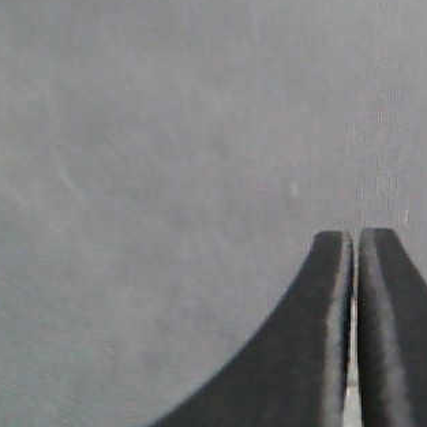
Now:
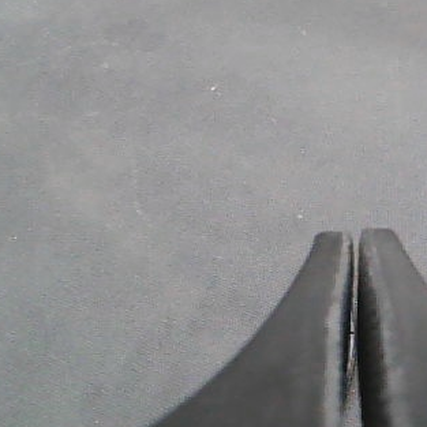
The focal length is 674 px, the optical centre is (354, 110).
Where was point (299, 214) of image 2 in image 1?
[293, 186]
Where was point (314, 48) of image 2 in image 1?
out of view
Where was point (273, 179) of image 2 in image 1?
[255, 127]
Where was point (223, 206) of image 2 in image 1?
[183, 170]
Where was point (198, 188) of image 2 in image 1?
[147, 141]
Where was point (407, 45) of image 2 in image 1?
out of view
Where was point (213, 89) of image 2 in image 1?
out of view
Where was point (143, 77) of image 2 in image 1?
out of view
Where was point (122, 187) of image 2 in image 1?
[37, 136]
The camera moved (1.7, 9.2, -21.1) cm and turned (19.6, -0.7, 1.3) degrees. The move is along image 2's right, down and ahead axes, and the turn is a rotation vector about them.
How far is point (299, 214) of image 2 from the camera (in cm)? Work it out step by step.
In image 1: (293, 186)
Lens distortion: small
Corrected for the turn = (293, 186) rotated by (-19.6, 0.7, -1.3) degrees = (300, 440)
Shift in y = 440 - 214 = 226 px
Pixels from centre = 440 - 110 = 330 px
Depth = (focal length * move down - pixels from centre * move ahead) / shift = (674 * 9.2 - 330 * (-21.1)) / 226 = (6200.8 - (-6963)) / 226 = 13163.8 / 226 = 58.2 cm
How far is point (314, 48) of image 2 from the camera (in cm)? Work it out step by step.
In image 1: out of view, so can't triangulate
Depth by eye ~ 72.4 cm
